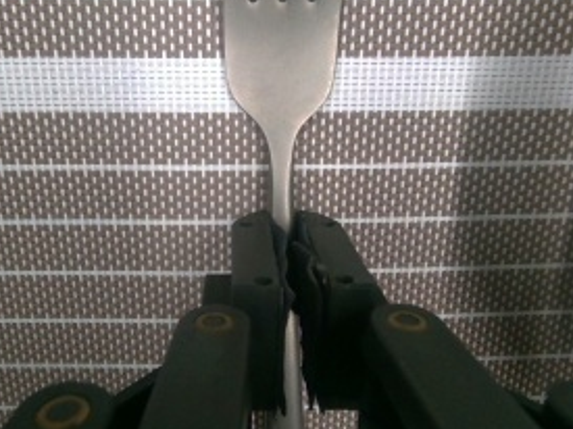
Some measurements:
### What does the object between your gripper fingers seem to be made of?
Metal

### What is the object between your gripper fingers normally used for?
Eating food

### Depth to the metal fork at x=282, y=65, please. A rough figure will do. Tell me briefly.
Roughly 94 mm.

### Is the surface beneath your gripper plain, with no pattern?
No

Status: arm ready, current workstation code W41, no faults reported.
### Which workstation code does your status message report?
W41

